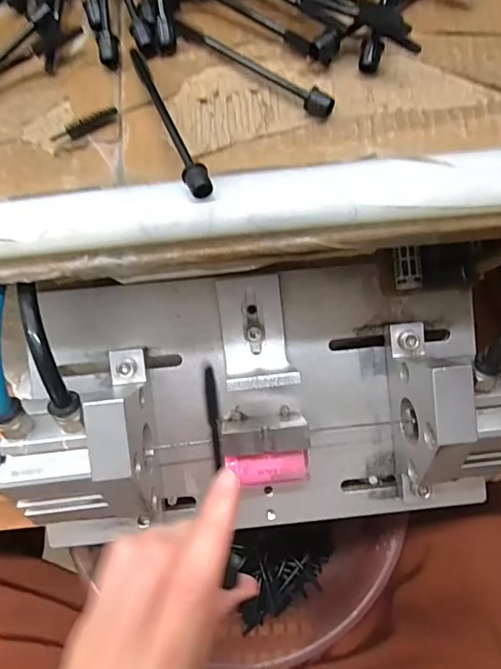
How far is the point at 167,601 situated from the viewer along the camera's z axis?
0.16m

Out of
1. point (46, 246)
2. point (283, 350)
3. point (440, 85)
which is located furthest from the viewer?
point (283, 350)

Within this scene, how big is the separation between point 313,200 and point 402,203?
0.04m

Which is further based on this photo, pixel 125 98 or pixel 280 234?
pixel 125 98

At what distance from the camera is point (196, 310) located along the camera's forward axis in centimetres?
27.9

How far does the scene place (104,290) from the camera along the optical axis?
275mm

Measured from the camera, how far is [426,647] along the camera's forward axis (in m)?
0.39

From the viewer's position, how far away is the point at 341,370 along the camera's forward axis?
285mm

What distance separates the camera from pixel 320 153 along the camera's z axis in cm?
21.0

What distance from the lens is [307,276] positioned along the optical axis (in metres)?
0.28

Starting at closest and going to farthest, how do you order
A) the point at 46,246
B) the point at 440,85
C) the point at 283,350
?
the point at 46,246 < the point at 440,85 < the point at 283,350

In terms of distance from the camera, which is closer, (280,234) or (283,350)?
(280,234)

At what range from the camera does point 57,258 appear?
0.662 ft

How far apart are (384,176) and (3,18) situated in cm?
20.9

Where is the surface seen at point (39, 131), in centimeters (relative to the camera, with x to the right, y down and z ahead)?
(-10.2, -9.8, 22.1)

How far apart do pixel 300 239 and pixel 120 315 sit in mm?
132

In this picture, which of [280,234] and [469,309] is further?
[469,309]

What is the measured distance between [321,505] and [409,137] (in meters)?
0.21

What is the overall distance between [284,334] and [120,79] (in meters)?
0.16

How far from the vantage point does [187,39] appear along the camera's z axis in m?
0.23

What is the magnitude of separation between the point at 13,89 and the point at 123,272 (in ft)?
0.37

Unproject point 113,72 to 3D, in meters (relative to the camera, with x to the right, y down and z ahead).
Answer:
(-0.069, -0.131, 0.228)

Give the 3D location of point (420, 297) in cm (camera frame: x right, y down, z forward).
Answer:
(10.7, -2.3, 28.7)
